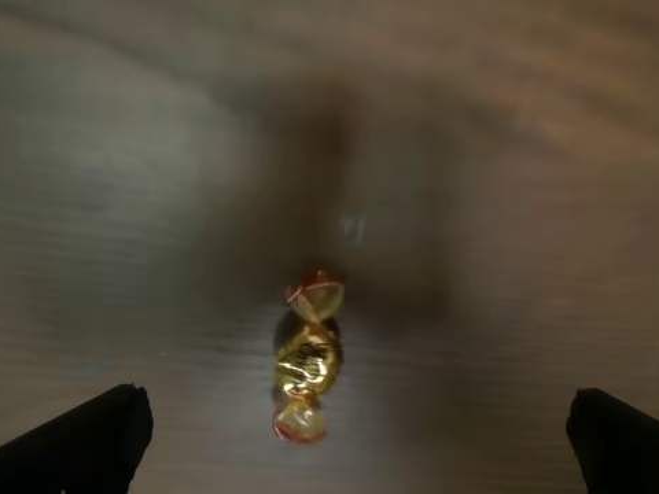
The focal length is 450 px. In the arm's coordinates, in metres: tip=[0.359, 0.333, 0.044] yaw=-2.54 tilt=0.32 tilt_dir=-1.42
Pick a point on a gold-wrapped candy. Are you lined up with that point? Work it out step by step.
Gold-wrapped candy: pixel (305, 360)
Spot straight below the gripper: (342, 304)
Error right in the picture ≈ -0.013 m
Error up in the picture ≈ -0.015 m
Picture right, in the arm's axes = (cos(yaw), sin(yaw)) = (cos(-2.54), sin(-2.54)) = (-0.824, -0.566)
Picture up, in the arm's axes = (-sin(yaw), cos(yaw)) = (0.566, -0.824)
Move = error right * picture right + error up * picture up = -0.013 * (-0.824, -0.566) + (-0.015) * (0.566, -0.824) = (0.002, 0.020) m
Target = tip + move = (0.359, 0.333) + (0.002, 0.020) = (0.361, 0.353) m
Distance to move = sqrt(0.002^2 + 0.020^2) = 0.02010 m
Lined up (within 0.02 m)? 0.02010 >= 0.02, so no
